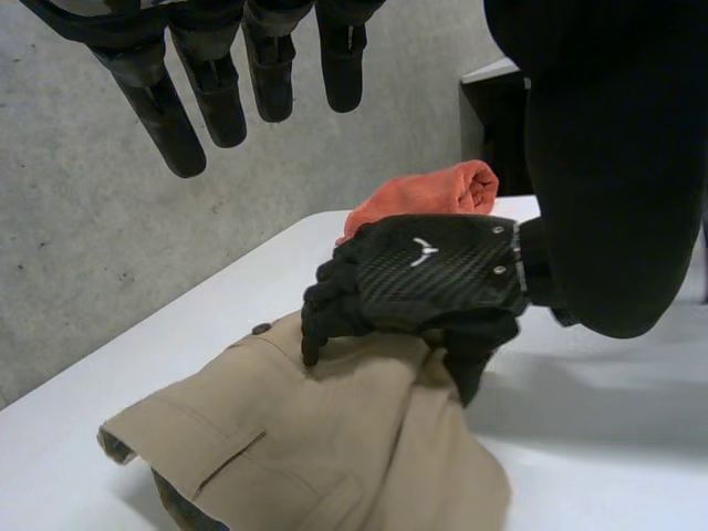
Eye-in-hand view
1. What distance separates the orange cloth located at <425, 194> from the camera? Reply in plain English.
63.1 centimeters from the camera.
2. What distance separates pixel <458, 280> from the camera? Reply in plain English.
24.9 centimeters from the camera.
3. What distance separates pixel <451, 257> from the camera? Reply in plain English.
25.9 centimeters from the camera.
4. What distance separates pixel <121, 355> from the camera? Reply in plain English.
59.6 centimeters from the camera.
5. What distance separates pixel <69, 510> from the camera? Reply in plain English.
35.2 centimeters from the camera.
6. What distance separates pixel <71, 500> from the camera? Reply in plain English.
36.2 centimeters from the camera.
